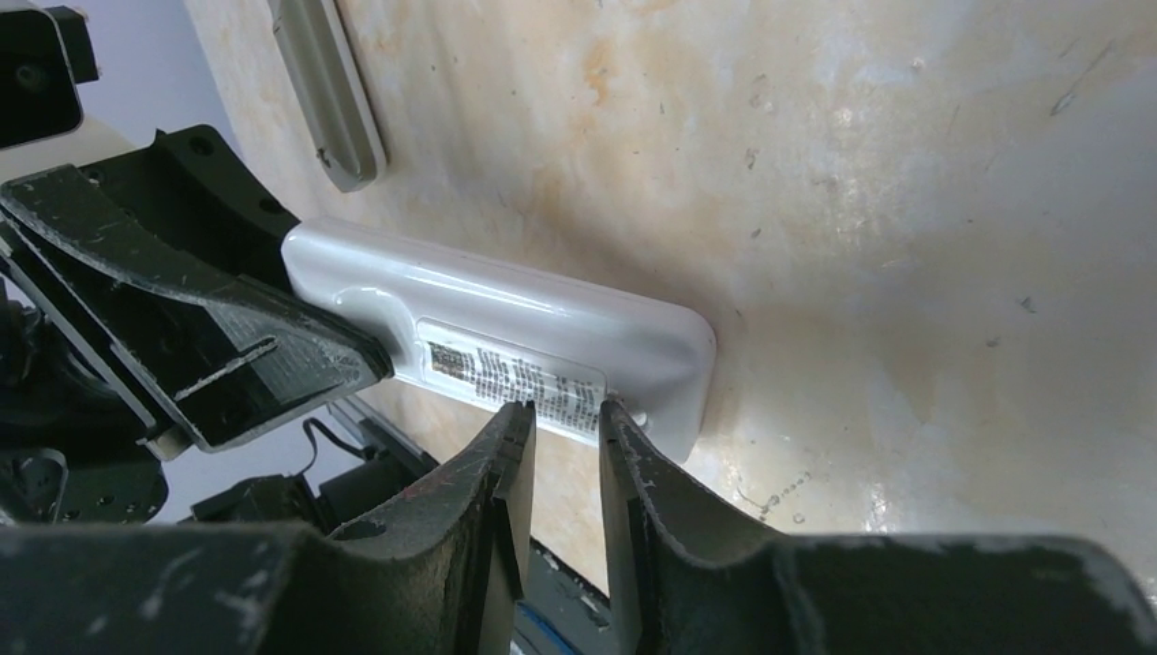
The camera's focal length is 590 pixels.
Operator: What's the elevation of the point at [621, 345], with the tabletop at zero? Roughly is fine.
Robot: Its height is 0.02 metres.
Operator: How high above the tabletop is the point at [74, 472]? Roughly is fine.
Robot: Its height is 0.17 metres.
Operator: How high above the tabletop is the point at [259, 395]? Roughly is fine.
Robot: It's 0.09 metres up.
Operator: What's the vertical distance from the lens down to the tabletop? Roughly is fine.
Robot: The camera is at 0.10 metres.
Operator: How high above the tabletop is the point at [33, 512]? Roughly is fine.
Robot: It's 0.19 metres up.
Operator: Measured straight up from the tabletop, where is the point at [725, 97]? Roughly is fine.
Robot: Its height is 0.00 metres.
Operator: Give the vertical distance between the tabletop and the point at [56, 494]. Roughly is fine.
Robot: Its height is 0.18 metres.
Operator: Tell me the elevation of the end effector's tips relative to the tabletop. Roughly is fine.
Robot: I'd estimate 0.04 metres.
